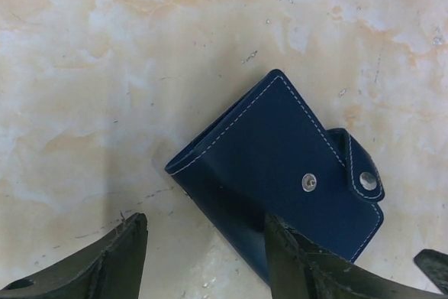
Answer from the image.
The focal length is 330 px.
Teleop check — nudging the hand 0.34 in forward, would it still be short of the card holder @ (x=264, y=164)? yes
Is the card holder on the gripper's right or left side? right
